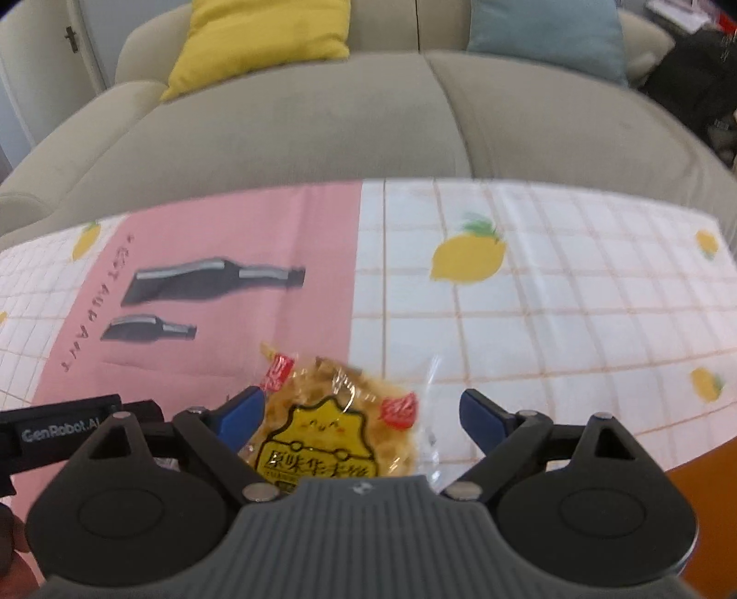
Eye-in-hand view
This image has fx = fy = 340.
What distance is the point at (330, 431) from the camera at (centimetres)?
approximately 15.1 cm
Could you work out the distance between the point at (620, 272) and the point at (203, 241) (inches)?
approximately 14.6 in
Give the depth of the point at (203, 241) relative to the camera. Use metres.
approximately 0.290 m
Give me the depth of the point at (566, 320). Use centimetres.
approximately 21.3 cm
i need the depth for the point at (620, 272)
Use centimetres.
approximately 23.5 cm
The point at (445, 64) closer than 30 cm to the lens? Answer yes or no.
no
